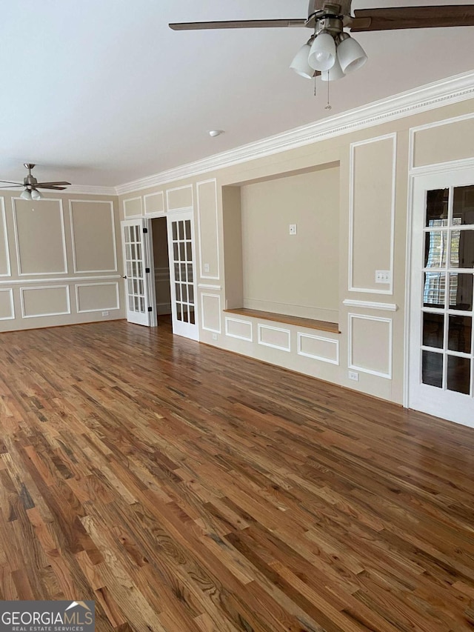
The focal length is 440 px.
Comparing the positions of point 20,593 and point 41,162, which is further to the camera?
point 41,162

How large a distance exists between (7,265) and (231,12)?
717 centimetres

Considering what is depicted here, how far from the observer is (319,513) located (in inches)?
97.3

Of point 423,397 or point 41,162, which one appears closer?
point 423,397

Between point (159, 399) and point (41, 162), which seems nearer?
point (159, 399)

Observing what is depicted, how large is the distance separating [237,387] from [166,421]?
109 centimetres

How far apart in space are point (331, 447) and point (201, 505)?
3.74 ft

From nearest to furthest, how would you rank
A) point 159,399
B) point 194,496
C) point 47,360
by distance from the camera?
point 194,496
point 159,399
point 47,360

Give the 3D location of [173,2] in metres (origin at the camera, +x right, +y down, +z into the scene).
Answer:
(-0.32, -1.59, 2.26)

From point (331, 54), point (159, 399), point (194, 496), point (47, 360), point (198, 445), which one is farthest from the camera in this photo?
point (47, 360)

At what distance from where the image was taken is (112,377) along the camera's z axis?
5195mm

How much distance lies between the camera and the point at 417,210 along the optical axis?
3740 mm

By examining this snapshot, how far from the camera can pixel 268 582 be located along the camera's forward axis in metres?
1.96

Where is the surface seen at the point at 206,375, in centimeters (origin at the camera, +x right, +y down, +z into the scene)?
(-36, 69, 519)

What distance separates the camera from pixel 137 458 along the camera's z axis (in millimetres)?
3186

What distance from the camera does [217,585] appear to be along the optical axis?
1953mm

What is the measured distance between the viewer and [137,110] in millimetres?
3949

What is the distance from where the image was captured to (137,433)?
3.61 metres

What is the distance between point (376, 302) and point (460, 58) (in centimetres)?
199

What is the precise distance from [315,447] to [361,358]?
1.38 metres

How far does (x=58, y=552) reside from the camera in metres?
2.19

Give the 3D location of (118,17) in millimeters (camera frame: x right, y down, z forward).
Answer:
(-633, -1600, 2385)

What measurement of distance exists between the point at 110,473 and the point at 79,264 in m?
6.68
